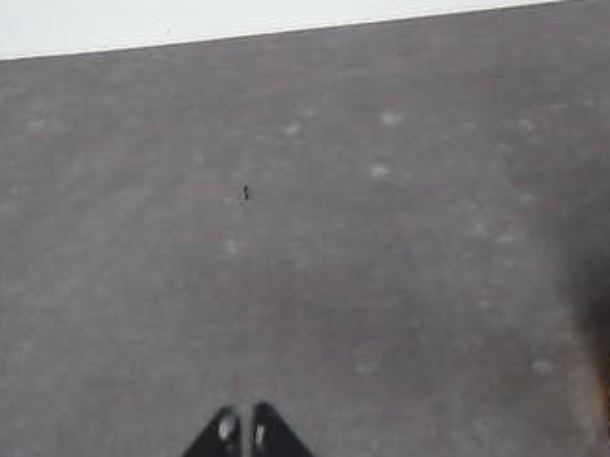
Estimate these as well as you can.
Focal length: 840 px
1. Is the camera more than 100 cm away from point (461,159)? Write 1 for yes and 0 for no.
0
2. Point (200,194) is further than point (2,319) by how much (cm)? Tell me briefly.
9 cm farther.
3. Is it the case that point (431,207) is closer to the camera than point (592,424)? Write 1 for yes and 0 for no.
0
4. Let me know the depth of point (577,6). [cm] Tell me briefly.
Roughly 71 cm.
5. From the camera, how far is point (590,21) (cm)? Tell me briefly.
Estimated at 68 cm.
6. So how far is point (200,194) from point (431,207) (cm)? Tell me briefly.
Best guess: 13 cm.
